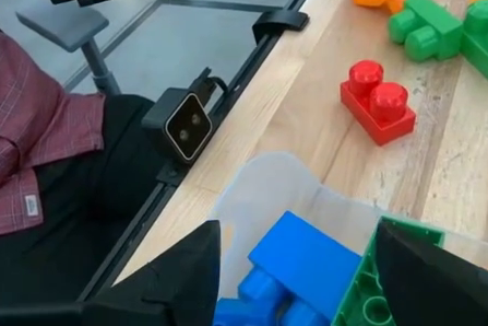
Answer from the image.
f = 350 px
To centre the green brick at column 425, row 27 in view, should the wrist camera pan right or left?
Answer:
Right
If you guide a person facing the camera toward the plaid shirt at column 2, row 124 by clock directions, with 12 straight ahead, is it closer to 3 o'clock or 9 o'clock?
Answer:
3 o'clock
